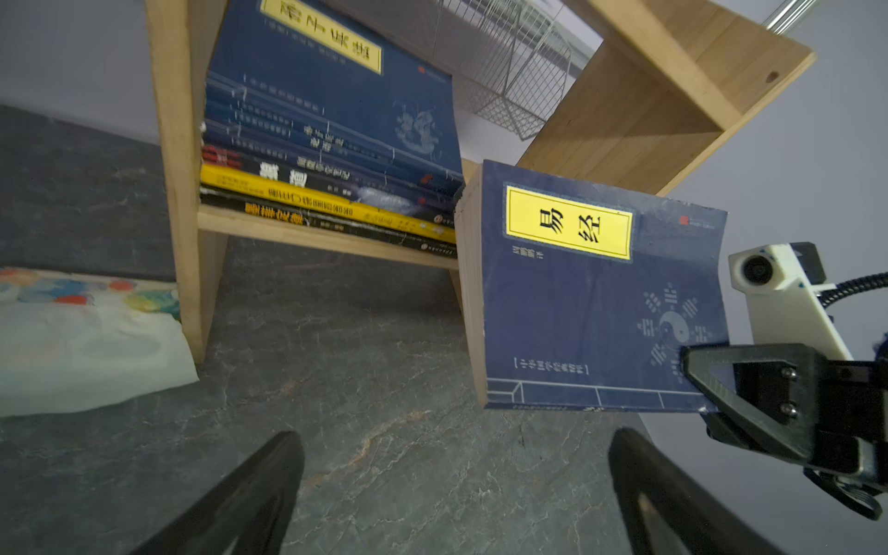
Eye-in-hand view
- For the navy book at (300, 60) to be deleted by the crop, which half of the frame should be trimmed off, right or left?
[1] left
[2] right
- [1]
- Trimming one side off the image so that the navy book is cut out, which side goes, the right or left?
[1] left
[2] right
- [1]
